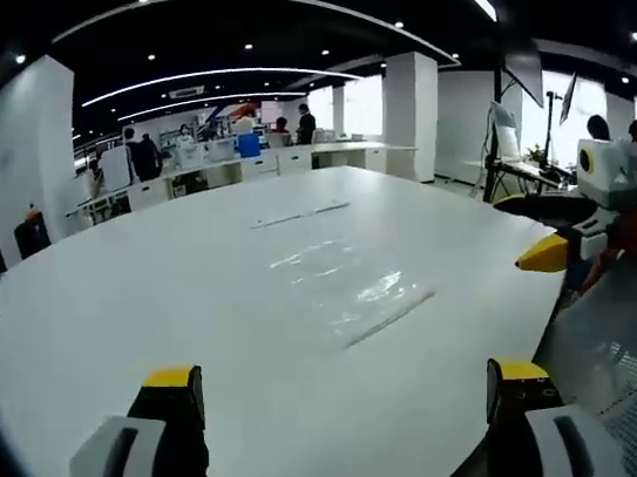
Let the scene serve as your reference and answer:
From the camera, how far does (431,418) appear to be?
162 mm

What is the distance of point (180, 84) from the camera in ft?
15.062

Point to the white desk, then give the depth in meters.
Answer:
(136,309), 0.321 meters

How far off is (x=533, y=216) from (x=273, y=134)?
417.4 cm

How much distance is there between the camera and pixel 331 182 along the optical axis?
1.084 meters

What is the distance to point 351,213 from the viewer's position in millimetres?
677

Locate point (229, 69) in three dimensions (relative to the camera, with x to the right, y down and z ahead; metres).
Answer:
(-2.076, -3.770, 4.383)

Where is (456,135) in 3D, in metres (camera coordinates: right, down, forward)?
(2.750, -2.181, 4.233)

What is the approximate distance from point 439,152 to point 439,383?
5.515 m

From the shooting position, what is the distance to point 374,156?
11.459 feet

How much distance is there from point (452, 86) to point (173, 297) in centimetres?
571.3

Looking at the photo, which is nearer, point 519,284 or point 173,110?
point 519,284

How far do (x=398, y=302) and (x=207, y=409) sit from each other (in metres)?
0.274

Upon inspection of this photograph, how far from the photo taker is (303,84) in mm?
6503

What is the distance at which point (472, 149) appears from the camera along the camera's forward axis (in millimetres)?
4029

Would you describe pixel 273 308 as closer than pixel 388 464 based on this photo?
No

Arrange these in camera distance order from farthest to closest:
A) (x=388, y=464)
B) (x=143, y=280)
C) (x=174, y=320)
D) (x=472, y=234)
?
(x=472, y=234) → (x=143, y=280) → (x=174, y=320) → (x=388, y=464)

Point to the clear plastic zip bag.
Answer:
(353, 286)

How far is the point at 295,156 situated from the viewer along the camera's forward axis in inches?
106.73
